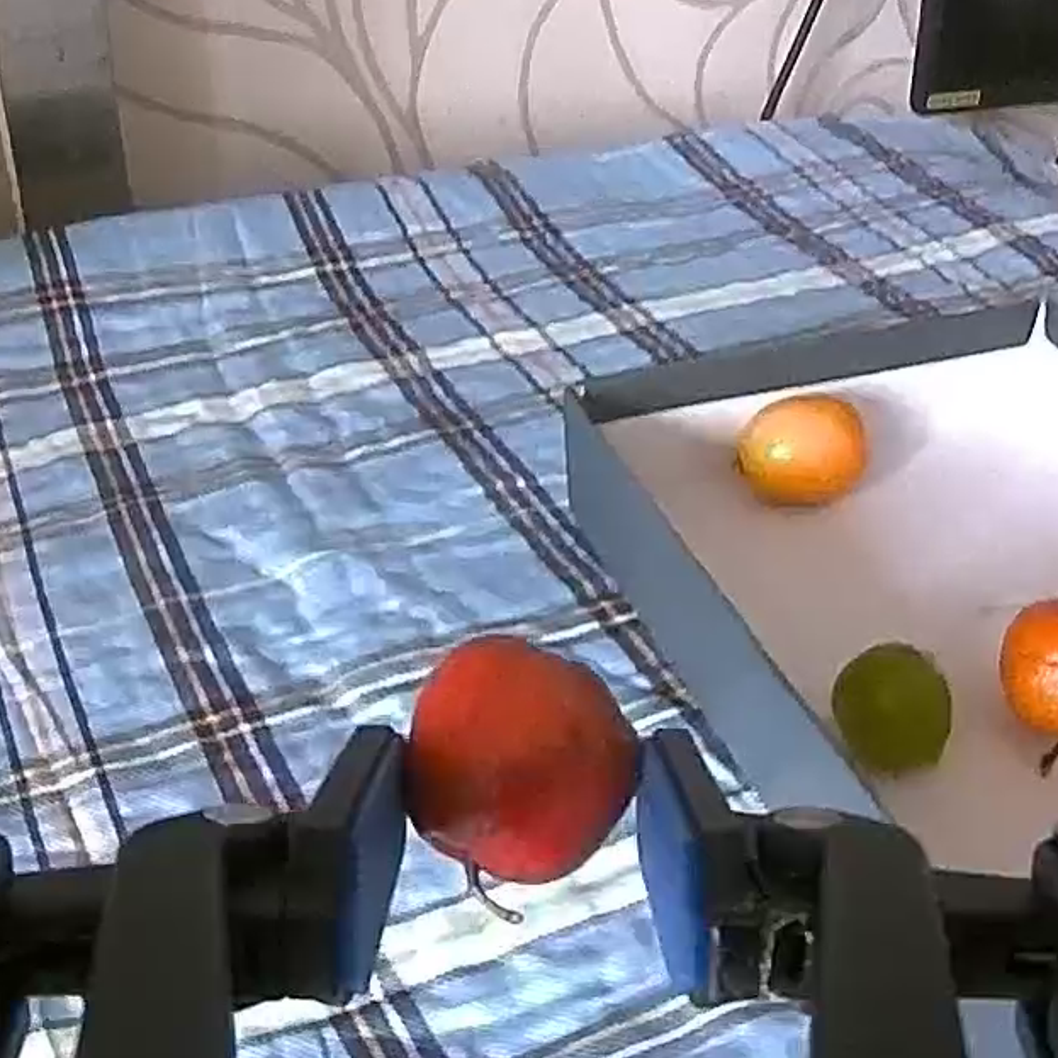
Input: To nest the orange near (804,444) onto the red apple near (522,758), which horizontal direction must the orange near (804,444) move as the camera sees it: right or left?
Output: left
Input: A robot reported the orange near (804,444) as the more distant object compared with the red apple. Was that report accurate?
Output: yes
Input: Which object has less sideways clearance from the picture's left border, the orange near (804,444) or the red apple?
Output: the red apple
